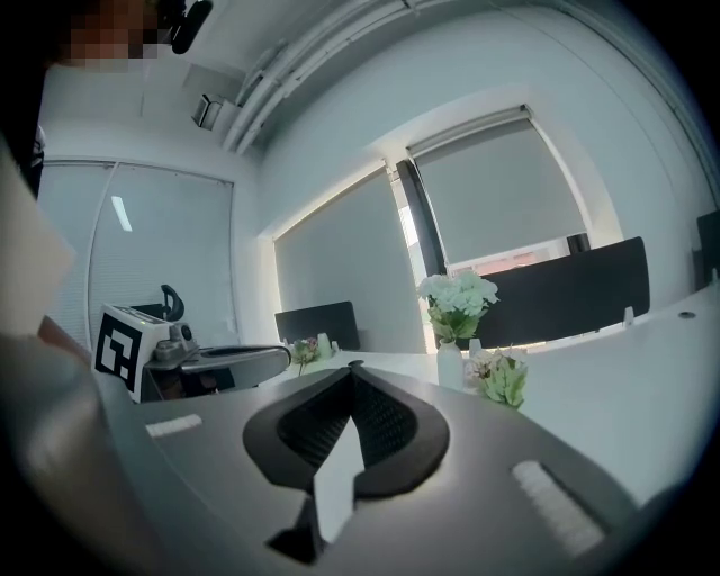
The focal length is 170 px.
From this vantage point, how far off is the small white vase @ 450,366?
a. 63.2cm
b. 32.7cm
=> b
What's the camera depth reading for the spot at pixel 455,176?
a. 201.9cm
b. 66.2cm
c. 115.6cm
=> b
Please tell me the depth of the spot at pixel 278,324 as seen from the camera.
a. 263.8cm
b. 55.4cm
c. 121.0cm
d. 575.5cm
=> c
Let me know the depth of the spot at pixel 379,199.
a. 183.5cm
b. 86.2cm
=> b
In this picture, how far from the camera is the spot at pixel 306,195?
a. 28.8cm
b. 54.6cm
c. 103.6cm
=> c
